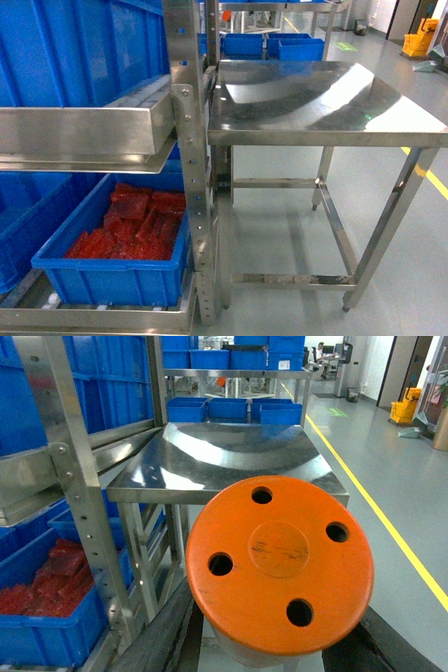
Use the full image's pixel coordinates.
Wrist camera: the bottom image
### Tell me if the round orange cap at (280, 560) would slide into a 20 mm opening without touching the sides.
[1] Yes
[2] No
2

